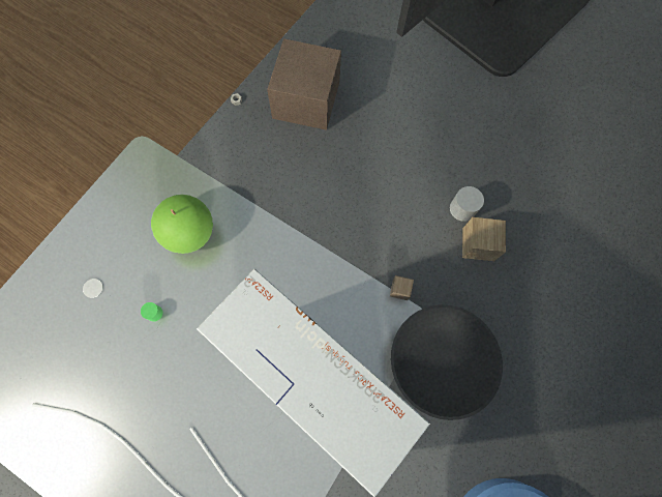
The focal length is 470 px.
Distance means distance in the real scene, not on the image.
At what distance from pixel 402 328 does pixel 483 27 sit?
0.44 meters

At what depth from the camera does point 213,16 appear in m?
1.42

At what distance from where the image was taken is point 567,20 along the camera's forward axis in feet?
2.16

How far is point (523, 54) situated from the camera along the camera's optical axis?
63.9cm

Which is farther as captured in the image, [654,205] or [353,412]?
[654,205]

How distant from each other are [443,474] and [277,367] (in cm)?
27.6

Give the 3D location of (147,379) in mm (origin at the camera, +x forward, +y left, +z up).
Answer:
(510, 200, -143)

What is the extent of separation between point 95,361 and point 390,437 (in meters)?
0.36

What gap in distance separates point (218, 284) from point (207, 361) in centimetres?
8.8

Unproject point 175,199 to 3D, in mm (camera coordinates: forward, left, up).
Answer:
(513, 171, 54)

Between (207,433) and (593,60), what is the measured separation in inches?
27.27

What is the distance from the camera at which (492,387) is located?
1.604 ft

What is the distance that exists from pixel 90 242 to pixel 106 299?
74 millimetres

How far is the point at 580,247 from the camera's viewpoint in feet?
1.86

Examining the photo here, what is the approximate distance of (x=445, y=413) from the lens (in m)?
0.48

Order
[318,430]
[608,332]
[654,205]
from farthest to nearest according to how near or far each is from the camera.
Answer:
[654,205], [608,332], [318,430]

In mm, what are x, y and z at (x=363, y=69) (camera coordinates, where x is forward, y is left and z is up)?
(638, -45, 244)

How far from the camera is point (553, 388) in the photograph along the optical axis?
0.52m

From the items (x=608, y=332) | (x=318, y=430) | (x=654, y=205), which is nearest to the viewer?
(x=318, y=430)

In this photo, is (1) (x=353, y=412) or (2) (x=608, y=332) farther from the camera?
(2) (x=608, y=332)

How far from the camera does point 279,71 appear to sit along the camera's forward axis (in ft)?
1.84

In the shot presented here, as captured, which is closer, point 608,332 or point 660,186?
point 608,332

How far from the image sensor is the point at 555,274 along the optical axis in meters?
0.56
